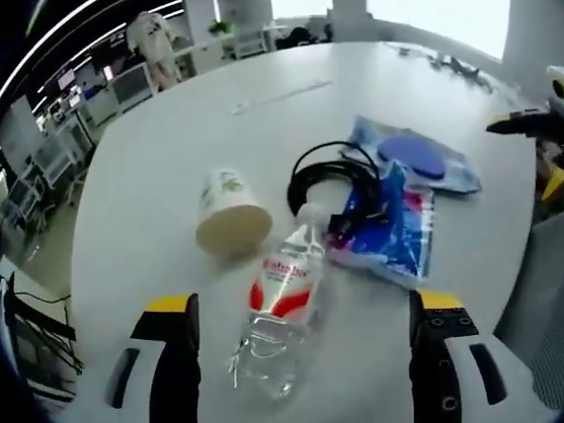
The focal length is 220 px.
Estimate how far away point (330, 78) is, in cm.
54.3
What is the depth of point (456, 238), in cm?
20.7
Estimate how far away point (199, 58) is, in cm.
219.7
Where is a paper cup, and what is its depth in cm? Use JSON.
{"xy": [234, 225], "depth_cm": 19.1}
